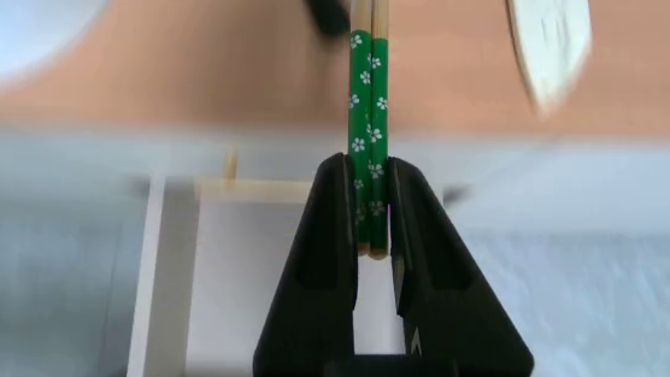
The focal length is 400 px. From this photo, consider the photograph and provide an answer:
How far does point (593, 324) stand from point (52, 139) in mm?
1062

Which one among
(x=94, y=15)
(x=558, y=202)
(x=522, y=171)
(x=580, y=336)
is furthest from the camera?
(x=580, y=336)

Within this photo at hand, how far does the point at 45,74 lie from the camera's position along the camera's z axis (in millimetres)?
209

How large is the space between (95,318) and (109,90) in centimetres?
88.7

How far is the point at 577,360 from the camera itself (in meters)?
0.878

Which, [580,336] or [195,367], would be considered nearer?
[195,367]

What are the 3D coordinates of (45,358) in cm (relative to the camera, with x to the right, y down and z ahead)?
(-65.6, 38.5, 89.5)

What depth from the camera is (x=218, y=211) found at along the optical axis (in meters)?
0.569

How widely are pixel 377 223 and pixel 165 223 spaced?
377 millimetres

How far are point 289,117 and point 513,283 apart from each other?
86.3cm

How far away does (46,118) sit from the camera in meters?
0.207

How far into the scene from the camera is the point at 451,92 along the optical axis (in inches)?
8.75

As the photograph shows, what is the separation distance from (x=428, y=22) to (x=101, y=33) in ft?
0.618

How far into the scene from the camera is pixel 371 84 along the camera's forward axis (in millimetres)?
130

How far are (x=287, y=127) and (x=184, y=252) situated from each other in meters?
0.356

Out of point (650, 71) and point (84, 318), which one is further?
point (84, 318)

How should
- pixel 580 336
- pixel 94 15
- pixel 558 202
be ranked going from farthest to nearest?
pixel 580 336
pixel 558 202
pixel 94 15

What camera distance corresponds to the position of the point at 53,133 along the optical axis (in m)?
0.216

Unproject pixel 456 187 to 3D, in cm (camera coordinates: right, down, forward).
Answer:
(12.8, -0.1, 41.2)

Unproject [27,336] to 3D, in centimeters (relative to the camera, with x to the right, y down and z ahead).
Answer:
(-70.4, 33.9, 90.2)

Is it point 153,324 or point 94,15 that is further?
point 153,324

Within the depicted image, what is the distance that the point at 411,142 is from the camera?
0.749 feet

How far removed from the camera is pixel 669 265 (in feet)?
2.996
